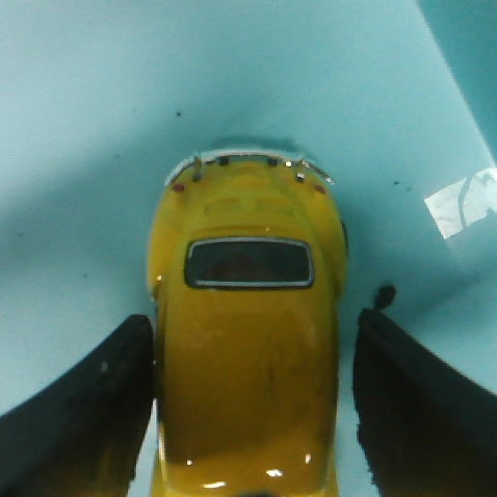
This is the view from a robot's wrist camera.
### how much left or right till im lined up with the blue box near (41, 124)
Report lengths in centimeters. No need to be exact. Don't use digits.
five centimetres left

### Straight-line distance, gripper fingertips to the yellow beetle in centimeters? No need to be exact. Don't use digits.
two centimetres

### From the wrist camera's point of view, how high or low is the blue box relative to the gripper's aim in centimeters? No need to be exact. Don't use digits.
five centimetres up

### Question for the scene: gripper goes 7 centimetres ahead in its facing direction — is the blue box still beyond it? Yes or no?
no

